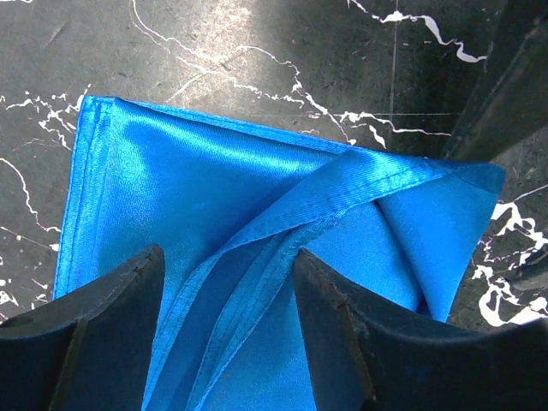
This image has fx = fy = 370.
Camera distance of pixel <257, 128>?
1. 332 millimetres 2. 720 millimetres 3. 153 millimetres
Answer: 3
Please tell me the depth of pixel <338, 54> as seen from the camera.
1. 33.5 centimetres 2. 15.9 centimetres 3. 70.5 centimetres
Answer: 2
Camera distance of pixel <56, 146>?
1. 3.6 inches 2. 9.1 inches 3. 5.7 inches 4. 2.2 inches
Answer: 3
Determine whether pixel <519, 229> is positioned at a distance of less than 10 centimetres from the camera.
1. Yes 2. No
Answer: 2
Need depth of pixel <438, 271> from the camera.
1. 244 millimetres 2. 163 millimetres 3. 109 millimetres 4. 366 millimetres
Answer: 2
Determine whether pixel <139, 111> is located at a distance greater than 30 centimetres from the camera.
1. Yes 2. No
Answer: 2
